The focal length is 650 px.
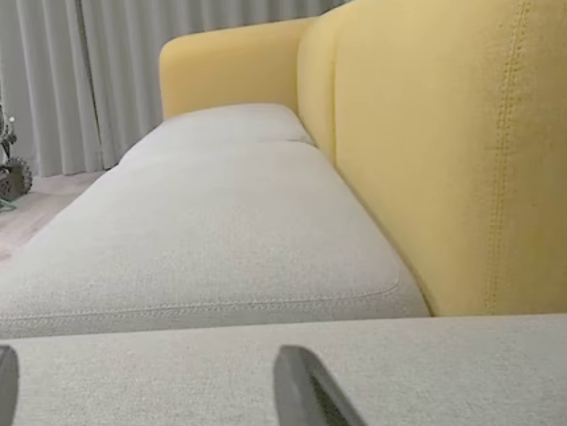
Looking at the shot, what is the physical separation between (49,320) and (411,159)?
480 millimetres

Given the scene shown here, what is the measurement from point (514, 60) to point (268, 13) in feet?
10.861

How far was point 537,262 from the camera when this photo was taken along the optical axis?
658mm

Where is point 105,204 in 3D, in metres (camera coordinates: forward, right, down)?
(1.098, -0.302, -0.018)

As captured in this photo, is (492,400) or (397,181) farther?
(397,181)

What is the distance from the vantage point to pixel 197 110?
9.800ft

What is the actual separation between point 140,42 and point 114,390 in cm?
360.0

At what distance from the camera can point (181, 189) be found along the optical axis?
3.743 feet

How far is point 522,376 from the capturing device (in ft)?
1.392

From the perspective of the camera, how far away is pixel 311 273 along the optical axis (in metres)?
0.750

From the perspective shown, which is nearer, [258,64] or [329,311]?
[329,311]

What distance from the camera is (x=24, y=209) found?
2907 mm

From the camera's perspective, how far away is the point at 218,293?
2.333 feet

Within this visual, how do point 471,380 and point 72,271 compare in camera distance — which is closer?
point 471,380

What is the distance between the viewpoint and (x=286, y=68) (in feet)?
9.602

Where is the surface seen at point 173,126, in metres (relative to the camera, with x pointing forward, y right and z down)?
(2.410, -0.398, -0.315)

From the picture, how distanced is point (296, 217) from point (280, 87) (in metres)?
2.079

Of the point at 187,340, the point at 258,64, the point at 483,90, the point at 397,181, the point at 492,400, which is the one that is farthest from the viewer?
the point at 258,64

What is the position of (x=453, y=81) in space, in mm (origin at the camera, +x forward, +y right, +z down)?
(716, 161, -125)

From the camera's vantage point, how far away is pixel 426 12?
2.866 ft

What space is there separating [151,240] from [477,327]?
44.6cm

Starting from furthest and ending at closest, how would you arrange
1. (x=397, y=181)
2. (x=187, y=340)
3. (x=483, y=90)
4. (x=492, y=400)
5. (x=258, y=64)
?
(x=258, y=64)
(x=397, y=181)
(x=483, y=90)
(x=187, y=340)
(x=492, y=400)

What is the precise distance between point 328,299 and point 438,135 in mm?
209
